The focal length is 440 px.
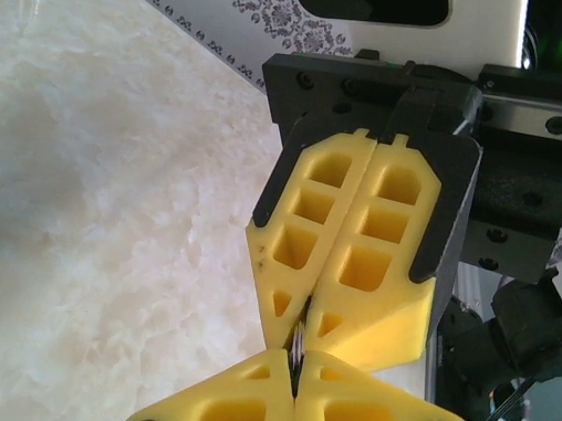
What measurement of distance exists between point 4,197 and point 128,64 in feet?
0.760

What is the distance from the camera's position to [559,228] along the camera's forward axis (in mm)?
132

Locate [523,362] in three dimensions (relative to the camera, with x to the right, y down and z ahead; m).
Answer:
(0.231, 0.146, 0.404)

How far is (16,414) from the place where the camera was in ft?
0.788

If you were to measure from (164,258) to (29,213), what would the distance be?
10.2 centimetres

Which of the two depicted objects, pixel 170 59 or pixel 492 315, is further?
pixel 492 315

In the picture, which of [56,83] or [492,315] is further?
[492,315]

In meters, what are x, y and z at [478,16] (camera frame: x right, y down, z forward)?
(0.054, -0.053, 0.117)

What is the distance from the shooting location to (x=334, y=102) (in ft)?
0.463

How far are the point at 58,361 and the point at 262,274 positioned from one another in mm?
220

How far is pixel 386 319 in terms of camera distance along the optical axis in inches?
3.78

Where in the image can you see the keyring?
(299,344)

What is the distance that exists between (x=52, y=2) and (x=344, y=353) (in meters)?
0.530

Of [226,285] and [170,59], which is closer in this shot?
[226,285]

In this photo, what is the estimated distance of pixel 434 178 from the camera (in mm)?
106

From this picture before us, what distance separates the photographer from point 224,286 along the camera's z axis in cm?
37.2

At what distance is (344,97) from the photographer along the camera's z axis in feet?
0.453

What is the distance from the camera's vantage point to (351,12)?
113 millimetres
